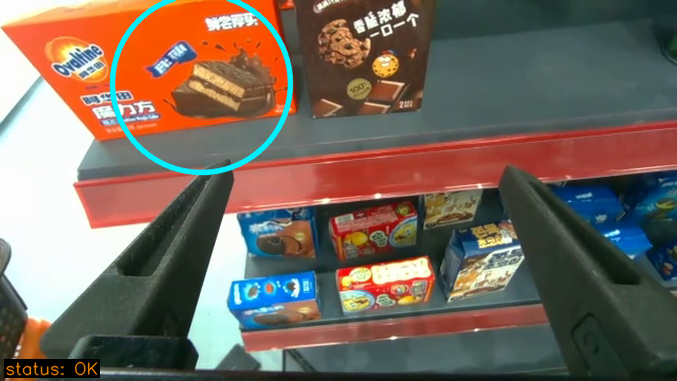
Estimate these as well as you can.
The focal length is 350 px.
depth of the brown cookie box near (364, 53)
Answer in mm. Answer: 160 millimetres
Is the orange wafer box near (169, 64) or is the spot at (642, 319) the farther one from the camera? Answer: the orange wafer box near (169, 64)
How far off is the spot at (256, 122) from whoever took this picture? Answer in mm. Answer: 192 millimetres
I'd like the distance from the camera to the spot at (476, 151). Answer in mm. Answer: 177 millimetres
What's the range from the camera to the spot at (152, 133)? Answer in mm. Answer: 193 millimetres
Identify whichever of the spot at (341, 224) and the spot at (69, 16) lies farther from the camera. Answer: the spot at (341, 224)
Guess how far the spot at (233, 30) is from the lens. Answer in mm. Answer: 154 millimetres
